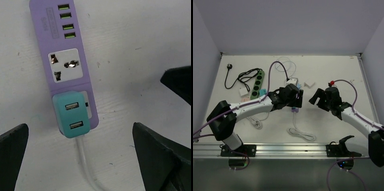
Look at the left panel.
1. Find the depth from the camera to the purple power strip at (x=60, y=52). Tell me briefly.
Somewhere near 20.1 centimetres.
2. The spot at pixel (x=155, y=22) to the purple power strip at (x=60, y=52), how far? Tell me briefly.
Estimated: 15.0 centimetres.
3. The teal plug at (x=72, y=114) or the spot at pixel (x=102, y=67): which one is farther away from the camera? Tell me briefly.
That would be the spot at pixel (x=102, y=67).
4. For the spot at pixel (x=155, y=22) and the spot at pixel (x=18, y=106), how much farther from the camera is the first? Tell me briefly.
The spot at pixel (x=155, y=22) is 3.9 centimetres farther back.
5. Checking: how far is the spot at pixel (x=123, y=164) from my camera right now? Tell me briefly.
I'd say 26.9 centimetres.
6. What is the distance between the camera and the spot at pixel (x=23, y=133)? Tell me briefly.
About 13.5 centimetres from the camera.
